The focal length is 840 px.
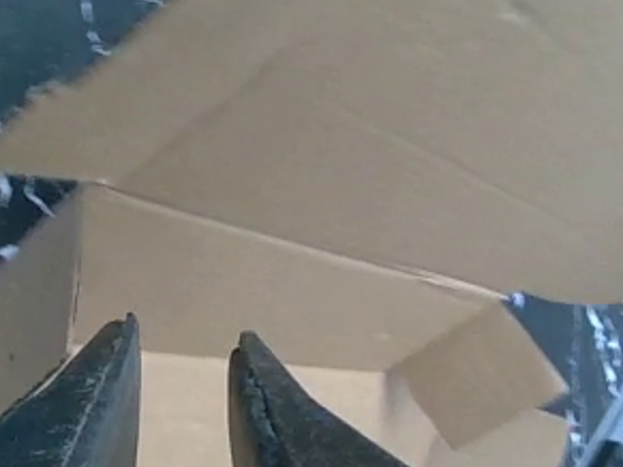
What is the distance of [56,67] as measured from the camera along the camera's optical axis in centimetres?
21.4

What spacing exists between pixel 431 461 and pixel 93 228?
211 millimetres

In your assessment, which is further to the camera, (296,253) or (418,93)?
(296,253)

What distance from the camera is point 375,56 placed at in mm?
135

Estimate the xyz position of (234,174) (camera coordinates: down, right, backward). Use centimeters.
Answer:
(-1.1, -1.5, -15.8)

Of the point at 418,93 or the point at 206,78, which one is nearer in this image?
the point at 206,78

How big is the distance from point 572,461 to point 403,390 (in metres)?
0.256

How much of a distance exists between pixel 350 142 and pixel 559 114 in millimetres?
44

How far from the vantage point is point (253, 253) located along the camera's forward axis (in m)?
0.192

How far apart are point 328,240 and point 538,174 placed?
4.9 centimetres

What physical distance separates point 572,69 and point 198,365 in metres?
0.129

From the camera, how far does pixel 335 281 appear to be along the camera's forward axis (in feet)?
0.727

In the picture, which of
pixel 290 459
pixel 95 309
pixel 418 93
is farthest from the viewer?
pixel 95 309

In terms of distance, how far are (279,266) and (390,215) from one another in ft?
0.095

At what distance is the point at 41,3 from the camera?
21.0 cm

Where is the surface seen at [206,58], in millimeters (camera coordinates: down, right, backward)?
(-24, -15, -116)

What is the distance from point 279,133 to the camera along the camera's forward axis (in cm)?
14.9

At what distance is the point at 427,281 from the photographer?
243mm

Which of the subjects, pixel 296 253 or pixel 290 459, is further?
pixel 296 253

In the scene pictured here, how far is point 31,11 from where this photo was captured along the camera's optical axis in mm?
208

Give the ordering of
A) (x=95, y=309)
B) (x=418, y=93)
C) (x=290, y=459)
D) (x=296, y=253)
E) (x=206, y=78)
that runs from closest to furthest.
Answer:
1. (x=290, y=459)
2. (x=206, y=78)
3. (x=418, y=93)
4. (x=95, y=309)
5. (x=296, y=253)

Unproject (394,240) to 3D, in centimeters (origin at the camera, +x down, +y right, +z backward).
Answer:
(0.2, 2.0, -21.1)

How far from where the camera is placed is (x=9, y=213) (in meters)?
0.203
